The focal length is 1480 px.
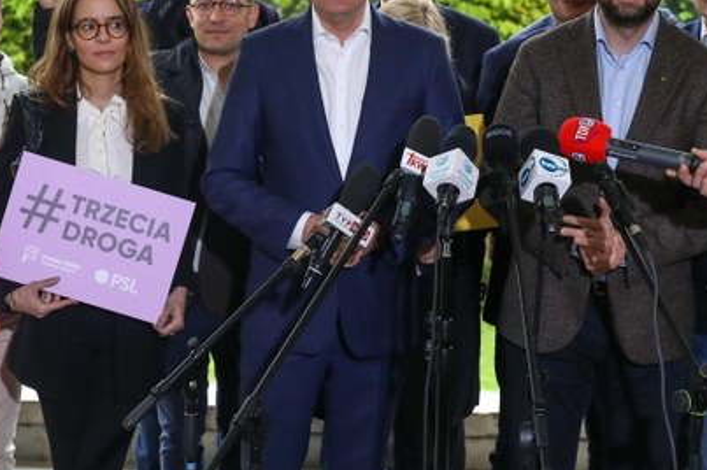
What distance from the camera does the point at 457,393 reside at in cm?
444

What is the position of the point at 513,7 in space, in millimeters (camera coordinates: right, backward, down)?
(1558, -14714, -2229)

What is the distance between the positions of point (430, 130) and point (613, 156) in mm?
374

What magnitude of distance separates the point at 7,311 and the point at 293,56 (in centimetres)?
110

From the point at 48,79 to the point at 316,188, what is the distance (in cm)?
84

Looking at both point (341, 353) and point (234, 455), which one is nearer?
point (341, 353)

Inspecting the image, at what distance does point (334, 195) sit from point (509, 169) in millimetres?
886

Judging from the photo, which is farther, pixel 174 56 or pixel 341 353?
pixel 174 56

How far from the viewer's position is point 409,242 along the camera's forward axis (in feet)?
13.1

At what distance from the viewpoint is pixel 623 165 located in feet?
11.7

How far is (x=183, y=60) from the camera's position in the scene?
15.9ft

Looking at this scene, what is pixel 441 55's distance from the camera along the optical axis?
400 cm

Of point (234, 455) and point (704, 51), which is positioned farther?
point (234, 455)

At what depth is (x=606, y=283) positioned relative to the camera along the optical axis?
393cm

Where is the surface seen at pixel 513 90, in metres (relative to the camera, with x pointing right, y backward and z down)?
(0.42, -4.00, -0.39)

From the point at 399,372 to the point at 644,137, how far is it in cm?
90

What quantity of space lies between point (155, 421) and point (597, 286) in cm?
222

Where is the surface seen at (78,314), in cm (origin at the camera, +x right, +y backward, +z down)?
(-77, -409, 22)

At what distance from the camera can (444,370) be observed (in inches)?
122

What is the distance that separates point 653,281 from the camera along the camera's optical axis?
2.88 m

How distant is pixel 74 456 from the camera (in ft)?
13.6
